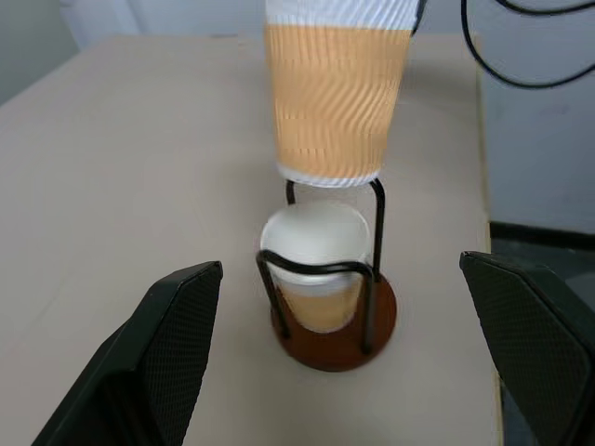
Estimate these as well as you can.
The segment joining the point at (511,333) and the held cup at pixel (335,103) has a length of 4 inches.
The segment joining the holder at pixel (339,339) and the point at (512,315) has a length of 8 inches.
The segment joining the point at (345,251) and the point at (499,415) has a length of 7 inches.
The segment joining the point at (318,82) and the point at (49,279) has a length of 14 inches.
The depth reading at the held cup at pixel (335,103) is 6 inches.
